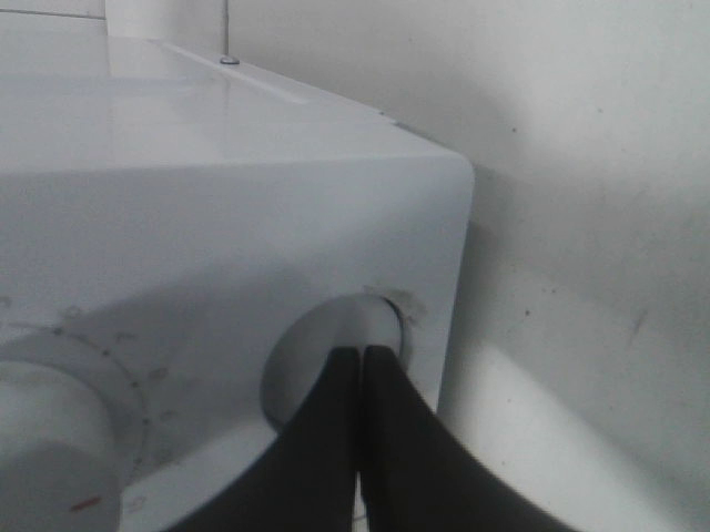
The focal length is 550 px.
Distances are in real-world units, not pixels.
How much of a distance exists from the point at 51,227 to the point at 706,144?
0.350 ft

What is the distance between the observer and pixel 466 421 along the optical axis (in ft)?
0.515

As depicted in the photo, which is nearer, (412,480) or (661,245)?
(412,480)

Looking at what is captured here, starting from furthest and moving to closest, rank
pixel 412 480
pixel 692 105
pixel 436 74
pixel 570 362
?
pixel 436 74 > pixel 570 362 > pixel 692 105 > pixel 412 480

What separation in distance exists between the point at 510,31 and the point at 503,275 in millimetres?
59

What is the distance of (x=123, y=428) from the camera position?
9.6cm

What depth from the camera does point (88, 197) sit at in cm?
8.5

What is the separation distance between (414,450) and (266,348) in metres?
0.041

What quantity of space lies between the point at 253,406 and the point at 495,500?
5.9 centimetres

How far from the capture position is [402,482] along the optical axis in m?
0.071

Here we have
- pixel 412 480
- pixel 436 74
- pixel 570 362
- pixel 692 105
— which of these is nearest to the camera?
pixel 412 480

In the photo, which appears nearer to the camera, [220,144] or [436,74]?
[220,144]

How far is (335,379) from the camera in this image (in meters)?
0.100

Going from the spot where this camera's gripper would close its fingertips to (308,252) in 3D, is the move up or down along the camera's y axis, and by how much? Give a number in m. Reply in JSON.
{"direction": "up", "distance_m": 0.030}

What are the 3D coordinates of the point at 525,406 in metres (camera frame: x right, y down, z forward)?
(0.042, 0.040, 0.137)

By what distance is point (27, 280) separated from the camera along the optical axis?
8.4 centimetres

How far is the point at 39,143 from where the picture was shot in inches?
3.68

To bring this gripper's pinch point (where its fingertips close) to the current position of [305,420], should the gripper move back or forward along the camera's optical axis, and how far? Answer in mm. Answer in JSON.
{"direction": "back", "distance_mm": 34}

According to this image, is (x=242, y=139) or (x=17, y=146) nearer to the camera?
(x=17, y=146)

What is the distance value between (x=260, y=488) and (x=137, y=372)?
0.125 feet

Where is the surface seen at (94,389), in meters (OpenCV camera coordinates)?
(-0.042, 0.024, 0.091)

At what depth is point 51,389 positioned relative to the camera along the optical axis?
3.25 inches

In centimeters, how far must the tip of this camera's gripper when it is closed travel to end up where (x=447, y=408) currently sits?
5.4

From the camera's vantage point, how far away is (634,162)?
0.107m

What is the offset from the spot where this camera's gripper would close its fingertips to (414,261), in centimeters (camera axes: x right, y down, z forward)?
(1.3, -2.8, 0.1)

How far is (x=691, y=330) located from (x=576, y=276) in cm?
2.5

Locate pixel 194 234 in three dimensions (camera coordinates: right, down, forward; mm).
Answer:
(-27, -2, 95)
